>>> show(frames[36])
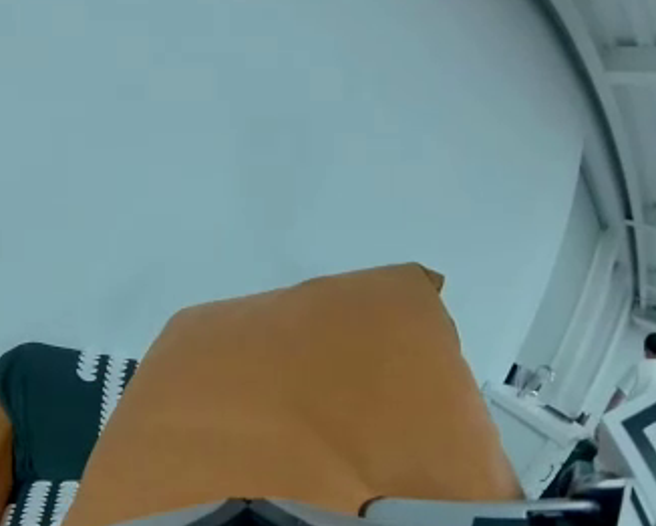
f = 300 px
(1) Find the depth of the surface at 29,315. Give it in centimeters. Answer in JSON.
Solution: {"answer_cm": 46.6}
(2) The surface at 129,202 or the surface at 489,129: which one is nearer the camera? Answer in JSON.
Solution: {"answer": "surface at 129,202"}
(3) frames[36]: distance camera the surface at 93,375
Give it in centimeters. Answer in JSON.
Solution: {"answer_cm": 50.7}
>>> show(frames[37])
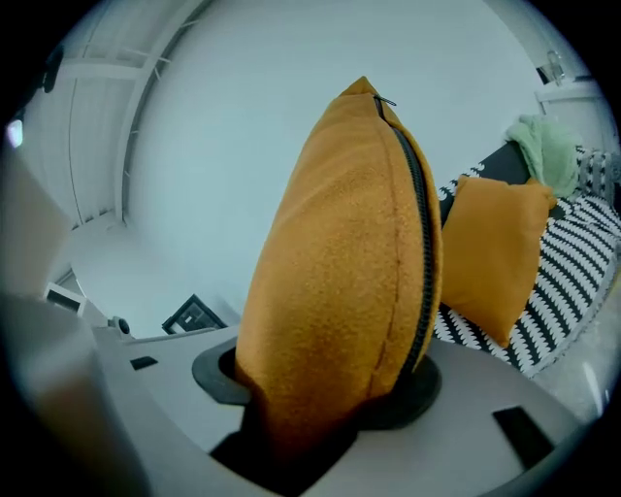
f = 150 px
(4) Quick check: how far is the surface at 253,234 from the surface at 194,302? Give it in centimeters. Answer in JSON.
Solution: {"answer_cm": 70.7}
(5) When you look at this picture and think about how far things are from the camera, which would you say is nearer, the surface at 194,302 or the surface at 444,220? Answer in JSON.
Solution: {"answer": "surface at 444,220"}
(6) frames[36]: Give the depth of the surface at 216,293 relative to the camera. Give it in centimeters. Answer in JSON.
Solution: {"answer_cm": 71.3}
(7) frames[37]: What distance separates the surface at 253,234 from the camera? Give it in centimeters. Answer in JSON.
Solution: {"answer_cm": 87.8}
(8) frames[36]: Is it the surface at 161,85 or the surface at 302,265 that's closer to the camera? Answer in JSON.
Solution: {"answer": "surface at 161,85"}
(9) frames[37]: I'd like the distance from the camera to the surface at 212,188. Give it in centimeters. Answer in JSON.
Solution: {"answer_cm": 79.6}
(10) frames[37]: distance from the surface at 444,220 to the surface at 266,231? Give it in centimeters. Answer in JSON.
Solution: {"answer_cm": 91.4}
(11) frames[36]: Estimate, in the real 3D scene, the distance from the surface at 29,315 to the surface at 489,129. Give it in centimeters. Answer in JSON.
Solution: {"answer_cm": 161.1}
